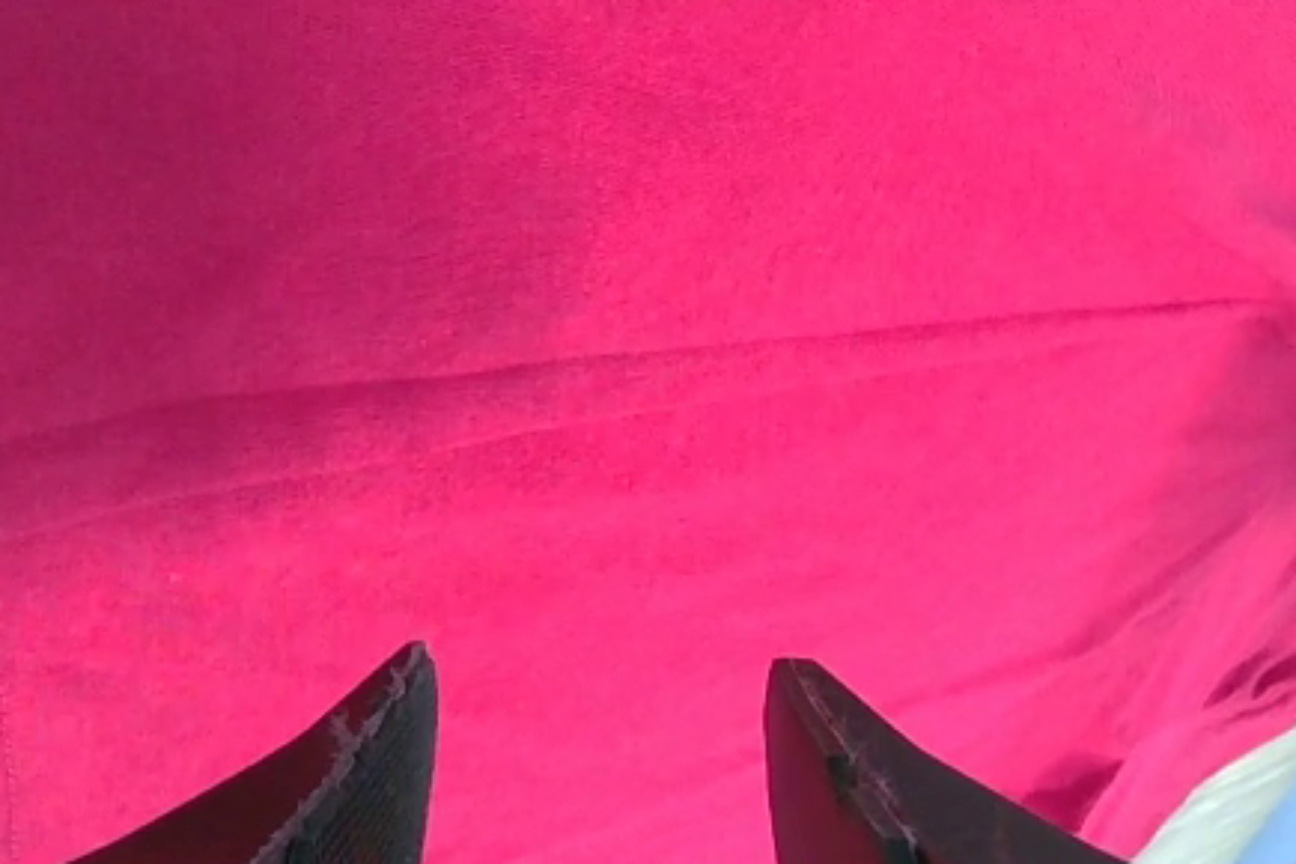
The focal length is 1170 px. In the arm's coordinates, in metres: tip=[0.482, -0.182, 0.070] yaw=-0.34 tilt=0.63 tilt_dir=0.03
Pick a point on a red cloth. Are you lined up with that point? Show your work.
Red cloth: pixel (636, 248)
Going straight down, the gripper lands at: (420, 469)
Gap right in the image ≈ 0.039 m
Gap up in the image ≈ 0.028 m
Image right, in the arm's axes = (cos(yaw), sin(yaw)) = (cos(-0.34), sin(-0.34)) = (0.943, -0.333)
Image up, in the arm's axes = (-sin(yaw), cos(yaw)) = (0.333, 0.943)
Move = gap right · image right + gap up · image up = 0.039 · (0.943, -0.333) + 0.028 · (0.333, 0.943) = (0.046, 0.013) m
Target = tip + move = (0.482, -0.182) + (0.046, 0.013) = (0.528, -0.169) m
Length of the move = √(0.046² + 0.013²) = 0.048 m
Lined up (within 0.02 m)? 0.048 ≥ 0.02, so no
